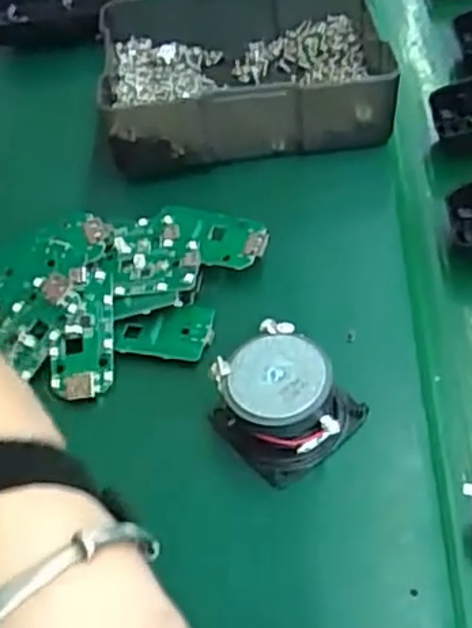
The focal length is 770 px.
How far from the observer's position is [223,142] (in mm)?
429

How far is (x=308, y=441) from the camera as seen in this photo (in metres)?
0.31

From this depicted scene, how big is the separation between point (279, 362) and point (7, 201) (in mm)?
411

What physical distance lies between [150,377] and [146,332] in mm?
25

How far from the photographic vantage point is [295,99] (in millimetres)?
409

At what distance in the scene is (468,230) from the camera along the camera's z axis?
39.5 cm

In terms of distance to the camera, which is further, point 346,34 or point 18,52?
point 18,52

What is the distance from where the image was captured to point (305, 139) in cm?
43.1

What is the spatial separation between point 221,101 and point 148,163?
0.06 m

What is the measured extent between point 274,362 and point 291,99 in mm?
165

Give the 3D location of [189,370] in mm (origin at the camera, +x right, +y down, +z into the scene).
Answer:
(-21, 26, 354)

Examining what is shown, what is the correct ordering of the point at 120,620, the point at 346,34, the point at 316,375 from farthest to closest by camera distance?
the point at 346,34, the point at 316,375, the point at 120,620

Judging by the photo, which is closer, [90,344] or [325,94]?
[90,344]

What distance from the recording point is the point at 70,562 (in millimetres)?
205

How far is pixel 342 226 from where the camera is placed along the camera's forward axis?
0.41 metres

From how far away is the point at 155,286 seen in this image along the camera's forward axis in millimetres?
373

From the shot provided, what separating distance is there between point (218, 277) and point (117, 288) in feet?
0.17

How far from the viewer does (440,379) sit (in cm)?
34.7

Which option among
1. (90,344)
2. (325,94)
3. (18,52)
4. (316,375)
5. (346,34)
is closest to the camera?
(316,375)

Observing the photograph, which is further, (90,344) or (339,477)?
(90,344)

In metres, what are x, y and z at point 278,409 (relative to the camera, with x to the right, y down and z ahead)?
(0.016, 0.037, 0.299)

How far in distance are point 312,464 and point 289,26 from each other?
11.90 inches

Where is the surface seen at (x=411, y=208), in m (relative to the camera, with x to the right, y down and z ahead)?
(0.095, -0.057, 0.417)
